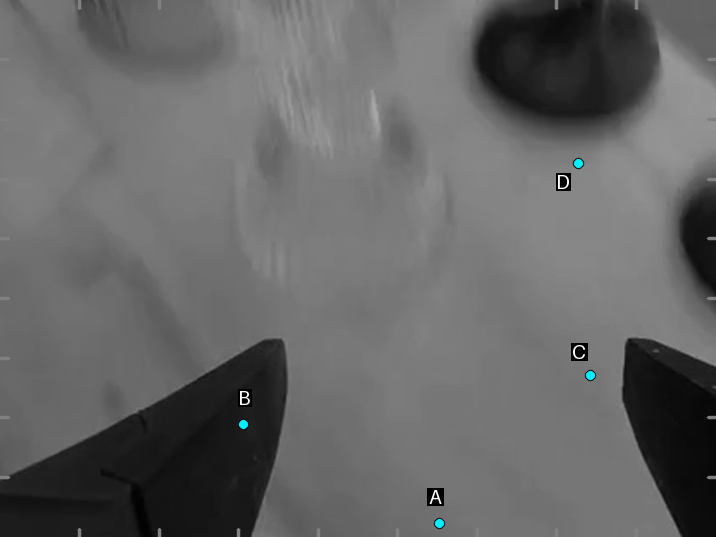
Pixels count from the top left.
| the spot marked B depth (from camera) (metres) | 0.086 |
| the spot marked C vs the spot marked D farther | spot marked D |
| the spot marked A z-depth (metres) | 0.145 |
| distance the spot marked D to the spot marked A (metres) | 0.125 |
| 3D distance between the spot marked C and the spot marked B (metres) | 0.111 |
